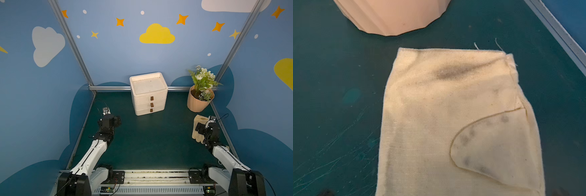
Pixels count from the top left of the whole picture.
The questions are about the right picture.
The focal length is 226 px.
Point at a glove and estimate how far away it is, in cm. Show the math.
Position in the image: (452, 131)
Opposite edges: (377, 169), (543, 169)
Size in the image = 543 − 377 = 166 px
Real size ≈ 14.2 cm
Depth = focal length × real size / size in the image = 226 × 14.2 / 166 = 19.3 cm
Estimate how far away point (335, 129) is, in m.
0.22
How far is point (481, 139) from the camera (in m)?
0.20
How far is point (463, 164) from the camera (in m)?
0.19
